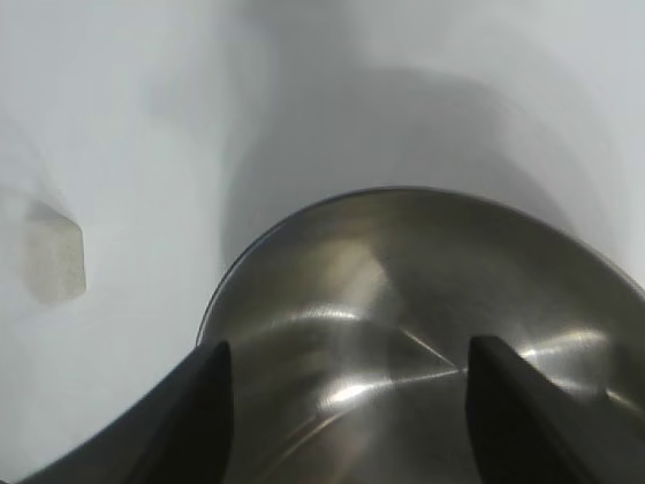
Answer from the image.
* **measured depth of the spot at <151, 195>:** 35 cm.
* **farther of the spot at <613, 2> and the spot at <183, 108>:** The spot at <183, 108>.
* **the spot at <485, 126> camera depth:** 28 cm.
* **the spot at <244, 216> range from camera:** 33 cm.
* **the spot at <217, 88> depth:** 33 cm.
* **range to the spot at <544, 69>:** 27 cm.
